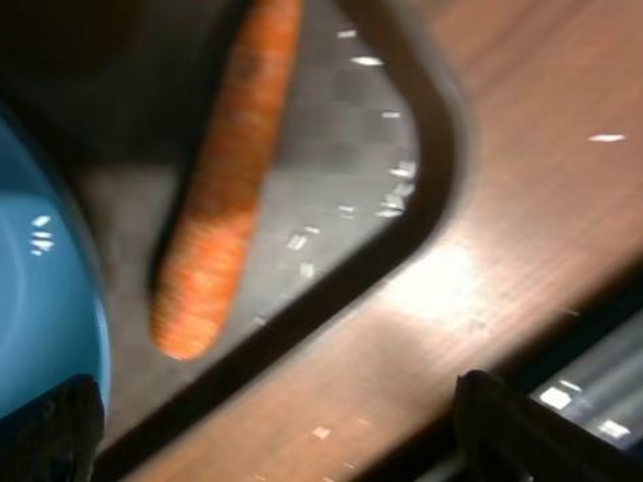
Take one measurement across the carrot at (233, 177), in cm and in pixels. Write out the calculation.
True size ≈ 2.3 cm
Edge pixels: (195, 166), (261, 186)
Apparent size = √((261 - 195)² + (186 - 166)²) = 69 px
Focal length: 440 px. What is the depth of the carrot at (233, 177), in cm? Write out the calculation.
Distance from the camera = focal length · true size / apparent size = 440 · 2.3 / 69 = 14.7 cm
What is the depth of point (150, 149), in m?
0.15
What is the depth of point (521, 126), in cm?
16.3
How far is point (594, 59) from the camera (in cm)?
15.6
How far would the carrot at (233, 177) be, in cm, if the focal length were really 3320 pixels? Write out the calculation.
Distance from the camera = focal length · true size / apparent size = 3320 · 2.3 / 69 = 110.7 cm
